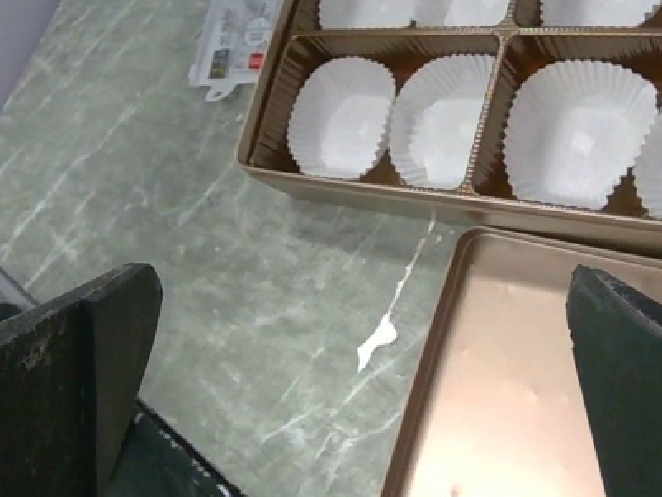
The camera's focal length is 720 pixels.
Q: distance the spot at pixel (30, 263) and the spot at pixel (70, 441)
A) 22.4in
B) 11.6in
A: A)
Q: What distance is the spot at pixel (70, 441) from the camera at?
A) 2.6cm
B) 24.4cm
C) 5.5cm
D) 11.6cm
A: D)
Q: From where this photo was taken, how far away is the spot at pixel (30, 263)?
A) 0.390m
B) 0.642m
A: B)
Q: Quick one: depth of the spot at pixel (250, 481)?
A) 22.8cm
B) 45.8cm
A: B)
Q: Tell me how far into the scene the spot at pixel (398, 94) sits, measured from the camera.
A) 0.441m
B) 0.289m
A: A)
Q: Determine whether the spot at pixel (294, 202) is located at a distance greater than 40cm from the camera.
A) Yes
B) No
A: A)
